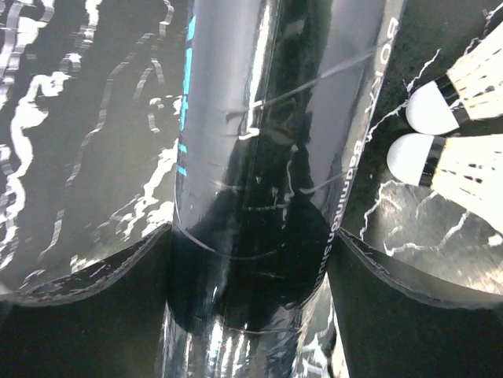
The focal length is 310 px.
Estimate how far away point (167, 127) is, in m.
0.21
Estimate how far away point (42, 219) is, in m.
0.25
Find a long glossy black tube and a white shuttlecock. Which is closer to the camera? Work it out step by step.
Long glossy black tube: pixel (281, 82), depth ≈ 8.2 cm
White shuttlecock: pixel (468, 92), depth ≈ 13.8 cm
Comparison: 8.2 < 13.8
Answer: long glossy black tube
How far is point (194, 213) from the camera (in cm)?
10.2
